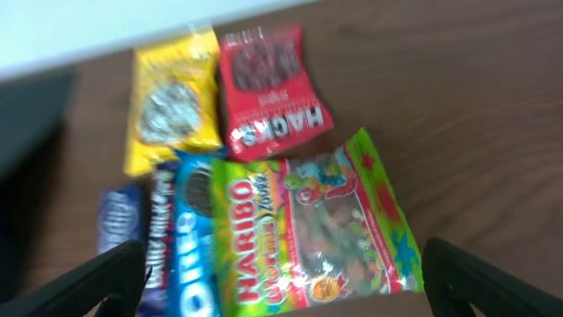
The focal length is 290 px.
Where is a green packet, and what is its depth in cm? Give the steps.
Location: (318, 247)
Edges: (216, 236), (399, 208)
Span in the image = sqrt((399 - 216)^2 + (236 - 208)^2) = 185 px
Real span: about 15.8 cm
Depth = focal length * real span / span in the image = 290 * 15.8 / 185 = 24.8 cm
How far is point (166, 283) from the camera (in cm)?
24.2
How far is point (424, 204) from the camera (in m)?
0.26
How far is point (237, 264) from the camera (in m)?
0.24
